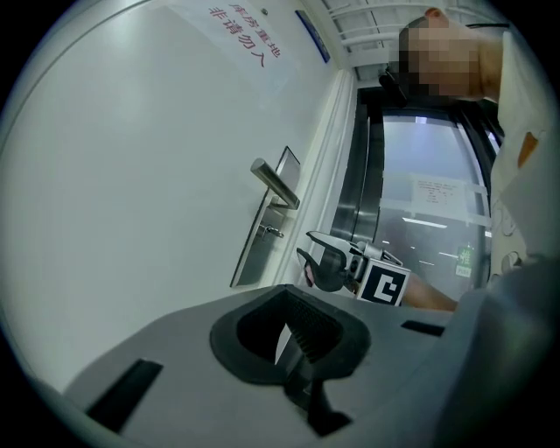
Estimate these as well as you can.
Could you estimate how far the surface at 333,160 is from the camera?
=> 0.394 m
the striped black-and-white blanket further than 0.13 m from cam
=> I don't see any striped black-and-white blanket in this image.
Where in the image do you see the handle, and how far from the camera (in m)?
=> 275,182, 0.190 m
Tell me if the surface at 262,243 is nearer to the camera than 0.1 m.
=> no
